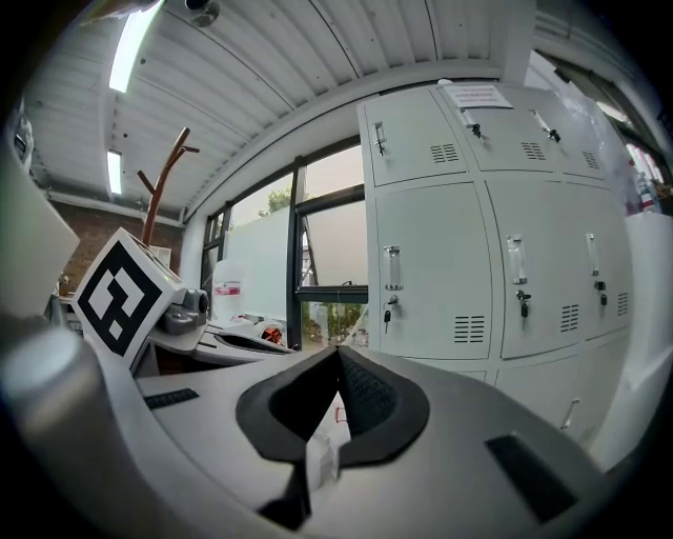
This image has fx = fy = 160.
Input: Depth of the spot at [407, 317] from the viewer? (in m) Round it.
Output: 0.3 m, roughly.
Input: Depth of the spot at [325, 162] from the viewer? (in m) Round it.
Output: 1.5 m, roughly.
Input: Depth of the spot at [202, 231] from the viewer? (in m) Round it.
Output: 2.7 m, roughly.
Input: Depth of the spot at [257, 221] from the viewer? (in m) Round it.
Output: 1.9 m, roughly.
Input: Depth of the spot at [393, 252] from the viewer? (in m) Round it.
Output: 0.4 m, roughly.
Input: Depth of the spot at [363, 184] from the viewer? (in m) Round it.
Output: 1.2 m, roughly.
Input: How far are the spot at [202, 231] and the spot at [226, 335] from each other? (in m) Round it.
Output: I get 3.8 m.
